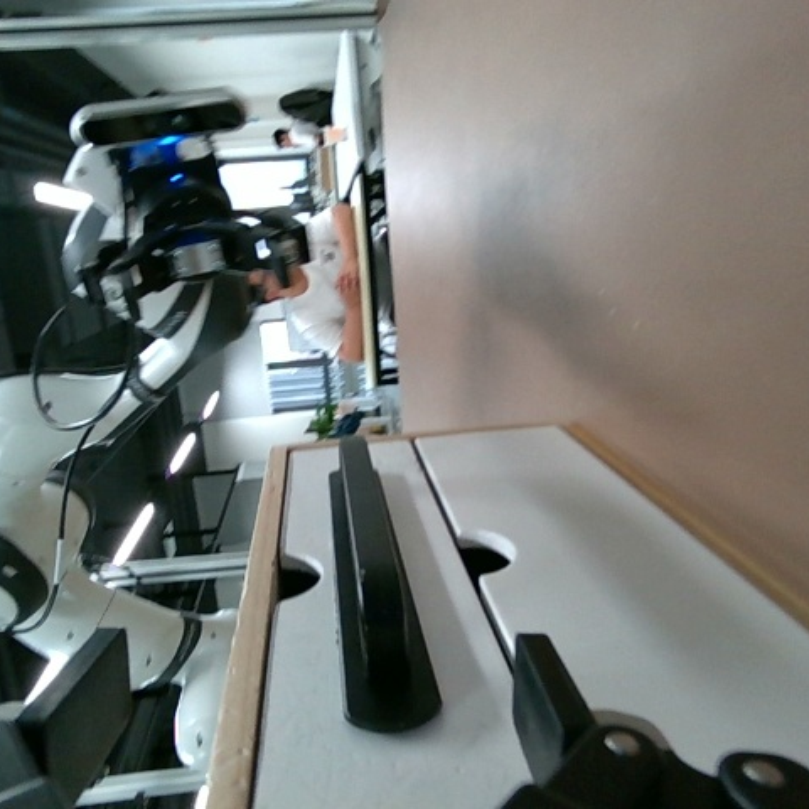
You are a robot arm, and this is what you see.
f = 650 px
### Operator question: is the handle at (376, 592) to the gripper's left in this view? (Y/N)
N.

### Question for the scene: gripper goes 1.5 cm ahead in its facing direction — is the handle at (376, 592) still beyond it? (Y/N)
Y.

